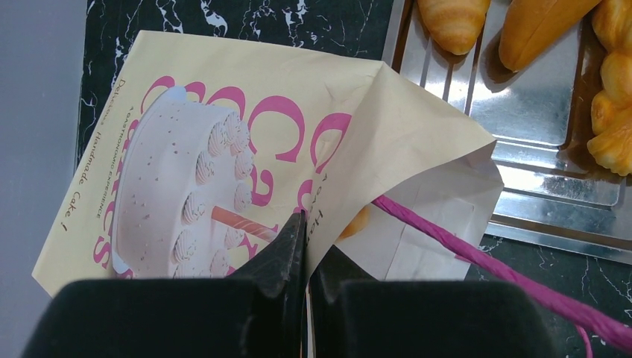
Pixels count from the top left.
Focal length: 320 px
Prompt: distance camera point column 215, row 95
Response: 17.9 centimetres

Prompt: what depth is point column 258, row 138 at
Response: 16.5 centimetres

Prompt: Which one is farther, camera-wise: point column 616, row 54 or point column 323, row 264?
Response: point column 616, row 54

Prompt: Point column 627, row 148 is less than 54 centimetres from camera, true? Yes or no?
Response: yes

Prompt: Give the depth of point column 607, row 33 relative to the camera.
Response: 27.0 centimetres

